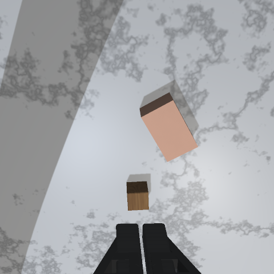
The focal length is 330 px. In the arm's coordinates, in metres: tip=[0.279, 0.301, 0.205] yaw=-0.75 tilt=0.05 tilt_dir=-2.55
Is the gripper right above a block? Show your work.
Block: at (168, 127)
Spot straight below the gripper: (126, 72)
Offset right in the picture: about 0.049 m
Offset up in the picture: about -0.057 m
Picture right, in the arm's axes = (cos(yaw), sin(yaw)) = (cos(-0.75), sin(-0.75)) = (0.732, -0.682)
Picture up, in the arm's axes = (-sin(yaw), cos(yaw)) = (0.682, 0.732)
Move = offset right * picture right + offset up * picture up = 0.049 * (0.732, -0.682) + (-0.057) * (0.682, 0.732) = (-0.003, -0.075) m
Goal = tip + move = (0.279, 0.301) + (-0.003, -0.075) = (0.276, 0.226) m
Distance to move = sqrt((-0.003)^2 + (-0.075)^2) = 0.075 m
Lined up (within 0.02 m)? 0.075 >= 0.02, so no
